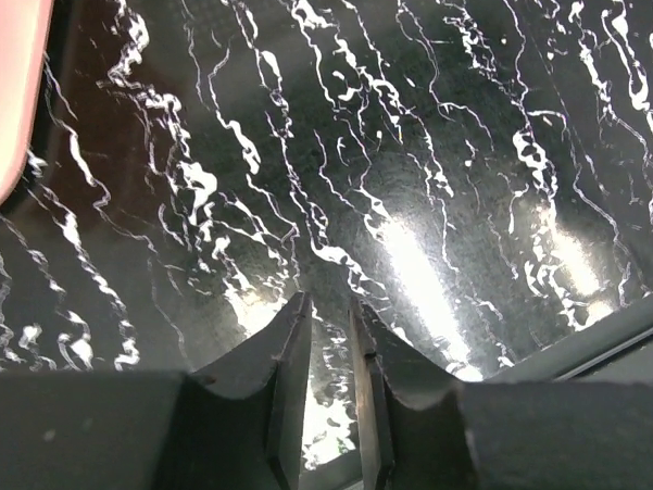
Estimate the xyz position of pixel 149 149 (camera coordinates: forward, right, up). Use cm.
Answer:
(39.3, -16.3, 8.8)

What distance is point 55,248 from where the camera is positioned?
388 mm

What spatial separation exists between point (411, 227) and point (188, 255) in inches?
8.26

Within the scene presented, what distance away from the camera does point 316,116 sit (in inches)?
15.75

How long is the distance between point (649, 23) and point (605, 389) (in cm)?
53.9

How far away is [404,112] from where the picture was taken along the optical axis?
40.4 cm

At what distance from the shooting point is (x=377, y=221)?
0.401 m

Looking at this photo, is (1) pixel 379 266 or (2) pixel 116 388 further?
(1) pixel 379 266

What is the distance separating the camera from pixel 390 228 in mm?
402

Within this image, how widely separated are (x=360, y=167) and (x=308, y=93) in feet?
0.279

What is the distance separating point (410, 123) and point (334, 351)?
228 mm

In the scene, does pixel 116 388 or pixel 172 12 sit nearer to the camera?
pixel 116 388

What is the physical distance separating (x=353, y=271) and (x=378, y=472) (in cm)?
33.8

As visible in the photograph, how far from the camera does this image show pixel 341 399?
1.304ft

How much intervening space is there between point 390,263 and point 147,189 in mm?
236

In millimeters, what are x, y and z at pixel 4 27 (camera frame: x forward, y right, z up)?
(363, -272, 184)

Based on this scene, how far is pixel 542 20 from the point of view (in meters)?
0.410

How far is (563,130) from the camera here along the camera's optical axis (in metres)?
0.410

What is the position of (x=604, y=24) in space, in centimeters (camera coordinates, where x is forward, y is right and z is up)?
(41.3, 27.7, 22.0)

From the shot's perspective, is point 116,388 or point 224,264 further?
point 224,264

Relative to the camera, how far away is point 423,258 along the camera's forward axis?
40.2cm
